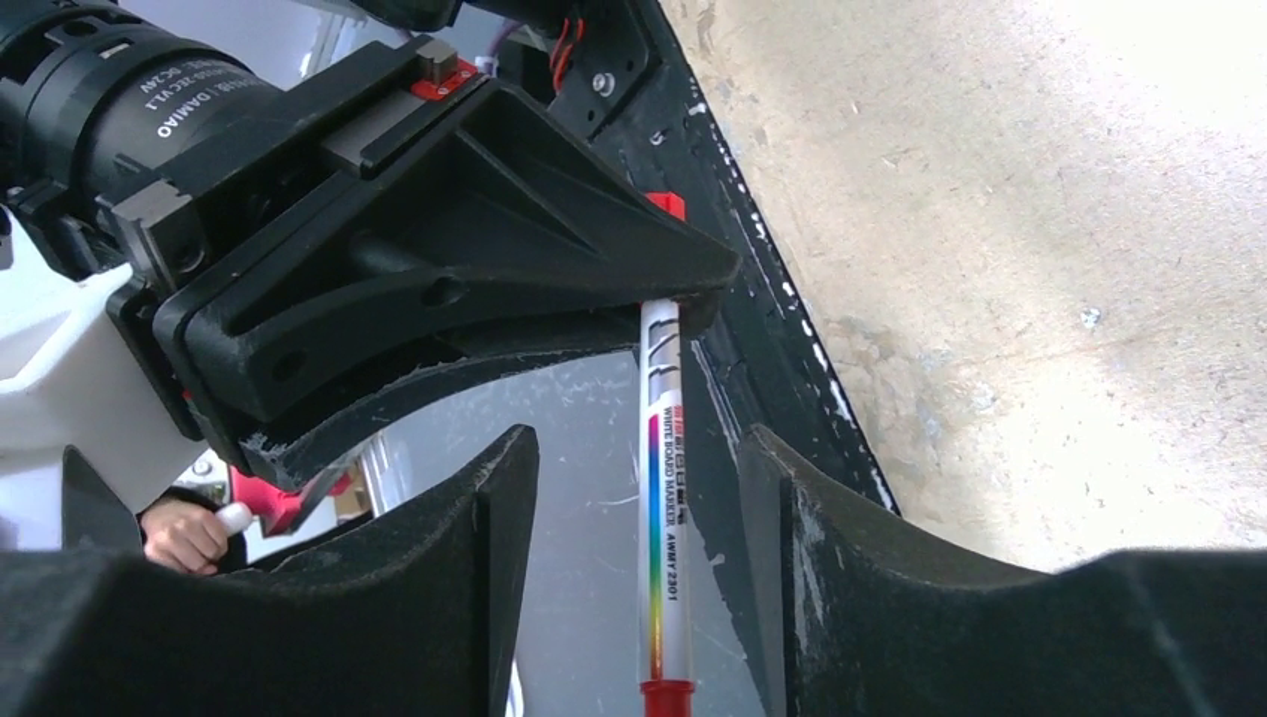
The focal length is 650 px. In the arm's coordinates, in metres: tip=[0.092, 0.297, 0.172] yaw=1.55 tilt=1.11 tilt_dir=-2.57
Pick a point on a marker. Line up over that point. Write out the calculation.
Marker: pixel (662, 495)
Spot straight below the gripper: (944, 439)
Offset right in the picture ≈ 0.014 m (as if seen from straight overhead; perspective puts the point's pixel left of the landing spot)
Offset up in the picture ≈ -0.001 m
Picture right, in the arm's axes = (cos(yaw), sin(yaw)) = (cos(1.55), sin(1.55)) = (0.021, 1.000)
Picture up, in the arm's axes = (-sin(yaw), cos(yaw)) = (-1.000, 0.021)
Move = offset right · picture right + offset up · picture up = 0.014 · (0.021, 1.000) + (-0.001) · (-1.000, 0.021) = (0.001, 0.014) m
Target = tip + move = (0.092, 0.297) + (0.001, 0.014) = (0.093, 0.311) m
Distance to move = √(0.001² + 0.014²) = 0.014 m
Lined up to begin with (within 0.02 m)? 0.014 < 0.02, so yes
